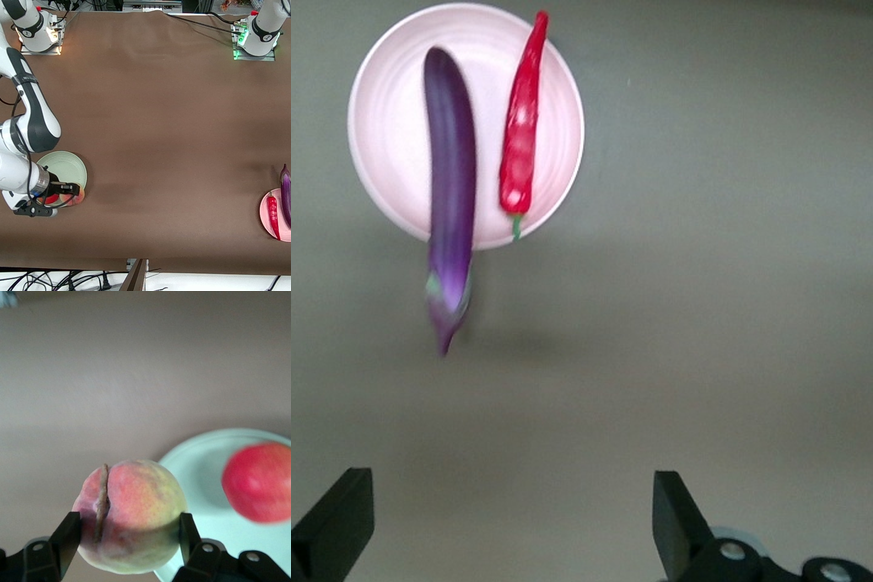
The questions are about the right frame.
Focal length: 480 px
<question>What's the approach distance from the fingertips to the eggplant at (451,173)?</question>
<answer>About 23.6 cm.</answer>
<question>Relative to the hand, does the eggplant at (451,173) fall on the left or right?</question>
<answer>Left.</answer>
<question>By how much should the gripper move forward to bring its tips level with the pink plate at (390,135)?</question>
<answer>About 26.6 cm.</answer>
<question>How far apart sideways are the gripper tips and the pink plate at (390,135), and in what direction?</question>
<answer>Left by 12.6 cm.</answer>
